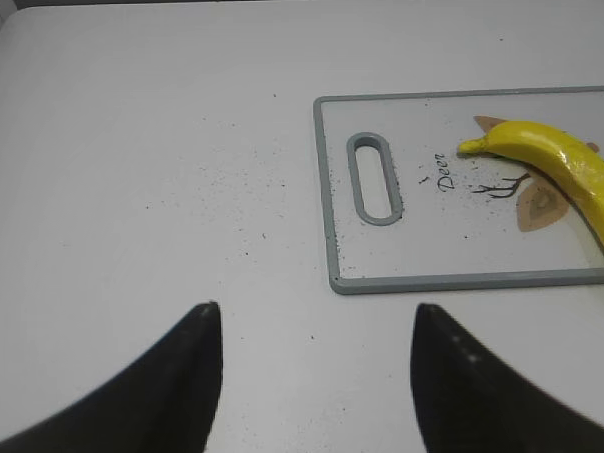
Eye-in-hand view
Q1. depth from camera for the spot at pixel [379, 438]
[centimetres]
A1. 31.6

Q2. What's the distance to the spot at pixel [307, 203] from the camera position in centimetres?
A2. 42.9

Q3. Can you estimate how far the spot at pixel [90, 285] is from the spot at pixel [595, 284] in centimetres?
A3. 38.9

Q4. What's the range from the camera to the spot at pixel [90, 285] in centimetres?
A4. 38.3

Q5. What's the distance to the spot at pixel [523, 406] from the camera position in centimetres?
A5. 7.7

